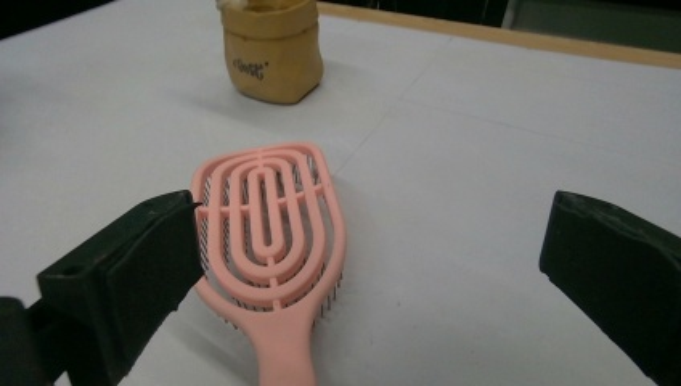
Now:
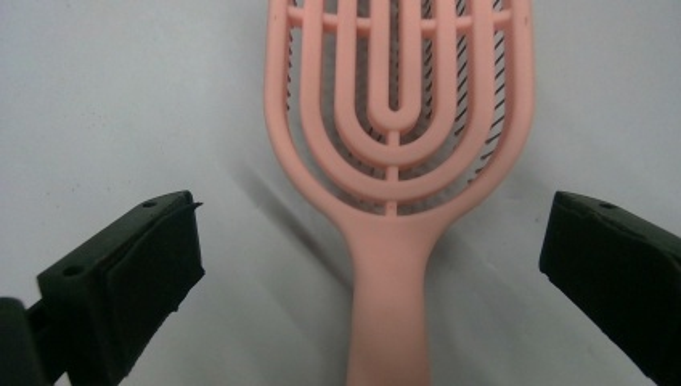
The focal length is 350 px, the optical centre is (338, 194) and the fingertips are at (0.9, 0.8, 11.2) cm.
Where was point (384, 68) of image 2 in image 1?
[259, 227]
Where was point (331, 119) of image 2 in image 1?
[231, 263]
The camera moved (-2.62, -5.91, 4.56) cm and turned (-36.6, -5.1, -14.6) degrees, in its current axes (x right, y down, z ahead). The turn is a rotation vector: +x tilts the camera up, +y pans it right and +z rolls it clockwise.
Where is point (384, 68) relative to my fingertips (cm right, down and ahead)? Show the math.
Match in image 1: (259, 227)
Lens distortion: small
Corrected for the turn = (259, 227) rotated by (36.6, 5.1, 14.6) degrees = (307, -36)
Disparity in y = -36 − 68 = -104 px
Pixels from centre = -36 − 194 = -230 px
Depth = (focal length × move down − pixels from centre × move ahead) / disparity = (350 × (-5.91) − (-230) × 4.56) / (-104) = (-2068.5 − (-1048.8)) / (-104) = -1019.7 / (-104) = 9.8 cm
Right of the camera = (x − centre x) × depth / focal length = (384 − 338) × 9.8 / 350 = 1.3 cm
Down from the camera = (y − centre y) × depth / focal length = (68 − 194) × 9.8 / 350 = -3.5 cm
From the fingertips = (right, down, depth) − fingertips = (1.3, -3.5, 9.8) − (0.9, 0.8, 11.2) = (0.4, -4.3, -1.4) cm
If I closed now, would that point be between the fingertips? no
